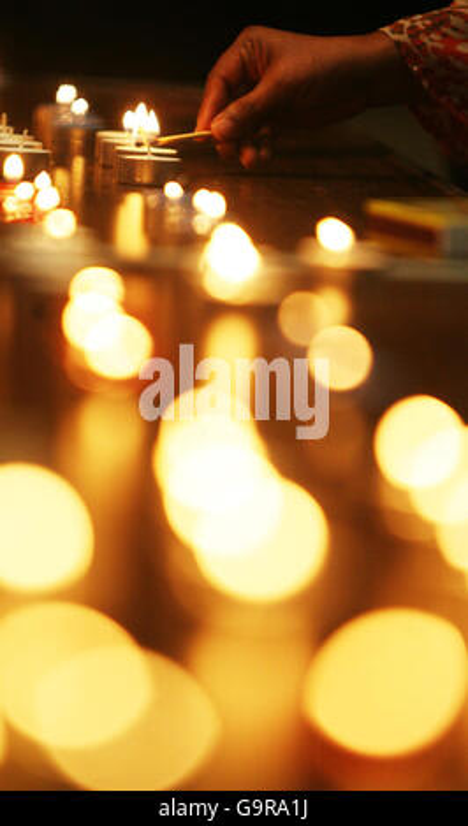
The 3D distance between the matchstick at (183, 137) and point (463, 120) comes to 23.0 cm.
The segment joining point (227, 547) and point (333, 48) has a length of 60.3 cm.
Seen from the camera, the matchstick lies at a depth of 105.7 cm.
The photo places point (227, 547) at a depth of 64.3 cm.
